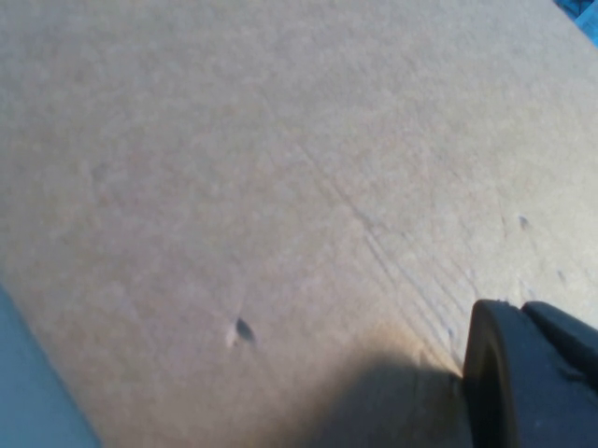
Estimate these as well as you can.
Quick sanity check: the spot at pixel (587, 164) more than 20 centimeters out from the camera? Answer yes or no. Answer: yes
So how far away from us is the spot at pixel (176, 20) in this picture? Answer in centimeters. Tell me briefly. Answer: Roughly 16.6 centimeters from the viewpoint.
Quick check: how far is the spot at pixel (587, 164) from the spot at pixel (182, 259)? Answer in centimeters. Tell me briefly. Answer: 19.5 centimeters or so.
depth from camera for the spot at pixel (244, 341)
Answer in centimeters. Tell me briefly. Answer: The camera is 12.1 centimeters from the spot at pixel (244, 341).
Which of the two, the spot at pixel (312, 112) or the spot at pixel (232, 318), is further from the camera? Tell me briefly. Answer: the spot at pixel (312, 112)
